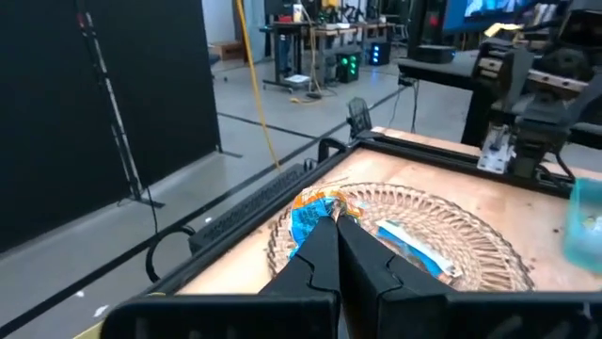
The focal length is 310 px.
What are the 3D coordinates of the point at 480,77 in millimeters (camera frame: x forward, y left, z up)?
(407, -238, 127)

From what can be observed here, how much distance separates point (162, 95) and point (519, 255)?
7.577 ft

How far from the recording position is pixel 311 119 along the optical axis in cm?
369.2

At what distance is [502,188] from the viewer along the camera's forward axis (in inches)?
24.84

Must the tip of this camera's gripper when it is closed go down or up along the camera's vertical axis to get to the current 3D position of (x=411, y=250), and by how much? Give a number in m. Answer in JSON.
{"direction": "down", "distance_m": 0.092}

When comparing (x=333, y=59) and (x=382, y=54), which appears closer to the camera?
(x=333, y=59)

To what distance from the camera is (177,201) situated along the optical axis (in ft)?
7.028

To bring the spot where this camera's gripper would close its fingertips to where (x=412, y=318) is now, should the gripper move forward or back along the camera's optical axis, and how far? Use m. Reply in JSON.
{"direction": "back", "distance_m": 0.064}

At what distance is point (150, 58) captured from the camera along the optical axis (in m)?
2.050

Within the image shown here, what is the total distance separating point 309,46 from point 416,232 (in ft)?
16.062

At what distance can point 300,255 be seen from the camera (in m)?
0.074

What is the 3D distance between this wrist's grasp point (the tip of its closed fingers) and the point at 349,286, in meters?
0.030

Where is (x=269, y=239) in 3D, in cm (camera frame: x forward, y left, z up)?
(49.4, 5.5, -10.9)

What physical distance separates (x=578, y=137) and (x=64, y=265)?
2212 mm

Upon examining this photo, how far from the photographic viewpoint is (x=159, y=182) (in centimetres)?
237.8

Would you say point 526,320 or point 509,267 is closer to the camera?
point 526,320

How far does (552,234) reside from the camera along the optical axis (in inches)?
19.84

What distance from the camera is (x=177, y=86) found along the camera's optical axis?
7.505ft

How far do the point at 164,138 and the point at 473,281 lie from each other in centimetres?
231.4

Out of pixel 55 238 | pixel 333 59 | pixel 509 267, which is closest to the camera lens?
pixel 509 267

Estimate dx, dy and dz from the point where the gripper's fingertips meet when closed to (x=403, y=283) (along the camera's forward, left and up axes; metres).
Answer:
(-0.049, -0.010, -0.003)

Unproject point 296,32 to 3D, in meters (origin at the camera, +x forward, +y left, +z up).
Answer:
(4.420, 0.098, 2.035)

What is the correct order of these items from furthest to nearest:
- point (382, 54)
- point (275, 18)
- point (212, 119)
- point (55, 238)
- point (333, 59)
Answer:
point (382, 54)
point (333, 59)
point (275, 18)
point (212, 119)
point (55, 238)

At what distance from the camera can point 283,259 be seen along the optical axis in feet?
1.477

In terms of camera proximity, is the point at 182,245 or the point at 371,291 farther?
the point at 182,245

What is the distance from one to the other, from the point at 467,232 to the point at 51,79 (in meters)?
2.028

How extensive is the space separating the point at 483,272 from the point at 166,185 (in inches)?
92.20
